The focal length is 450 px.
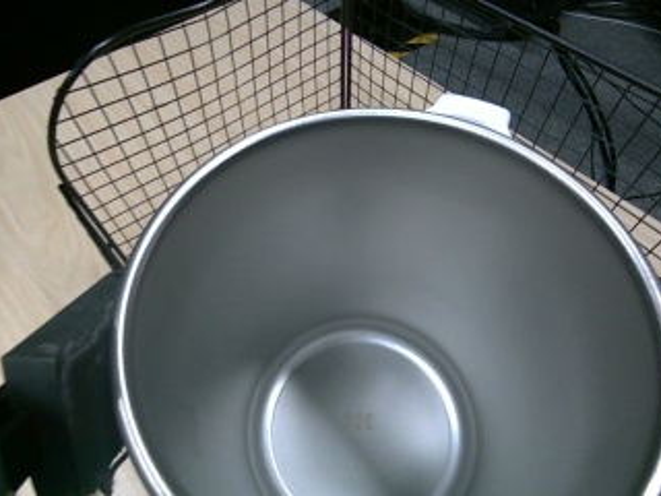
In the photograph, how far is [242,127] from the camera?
0.399 m

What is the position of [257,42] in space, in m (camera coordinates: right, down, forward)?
(-0.078, -0.219, 0.478)

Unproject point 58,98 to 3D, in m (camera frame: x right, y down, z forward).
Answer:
(-0.122, -0.068, 0.201)

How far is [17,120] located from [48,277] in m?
0.188

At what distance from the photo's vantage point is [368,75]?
0.442 metres

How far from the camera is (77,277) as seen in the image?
0.317 meters

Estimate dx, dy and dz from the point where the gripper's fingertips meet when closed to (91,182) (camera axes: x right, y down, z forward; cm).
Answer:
(-20.4, -6.2, 25.3)

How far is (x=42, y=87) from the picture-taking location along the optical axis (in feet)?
1.433

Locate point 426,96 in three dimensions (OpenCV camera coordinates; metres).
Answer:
(0.091, -0.144, 0.424)

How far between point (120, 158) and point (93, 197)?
1.77 inches

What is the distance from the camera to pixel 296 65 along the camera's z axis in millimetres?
455

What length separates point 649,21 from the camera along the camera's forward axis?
4.377 feet

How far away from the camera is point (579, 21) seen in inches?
53.02

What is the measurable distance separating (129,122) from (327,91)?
18.5cm

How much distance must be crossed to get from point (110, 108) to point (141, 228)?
15.0cm

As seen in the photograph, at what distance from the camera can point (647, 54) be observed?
1262 millimetres

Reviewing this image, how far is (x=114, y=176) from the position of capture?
0.369 meters

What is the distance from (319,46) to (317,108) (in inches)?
3.94

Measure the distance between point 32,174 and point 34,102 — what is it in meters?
0.099
